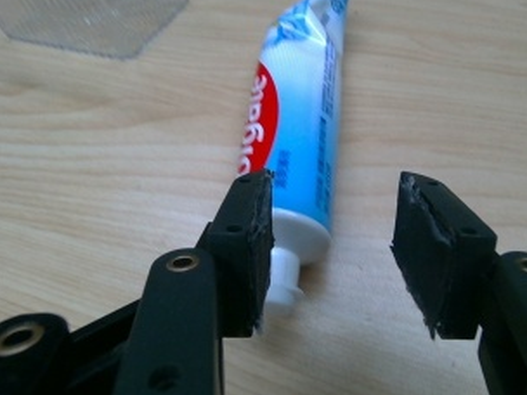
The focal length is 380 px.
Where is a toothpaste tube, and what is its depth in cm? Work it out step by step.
Pixel: (290, 130)
Edge pixels: (244, 142), (335, 149)
Size in the image = sqrt((335 - 244)^2 + (149 - 142)^2) = 91 px
Physical size: about 3.7 cm
Distance from the camera = focal length * physical size / size in the image = 380 * 3.7 / 91 = 15.5 cm
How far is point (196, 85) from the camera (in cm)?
21.7
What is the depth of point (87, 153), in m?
0.188
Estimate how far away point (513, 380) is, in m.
0.063
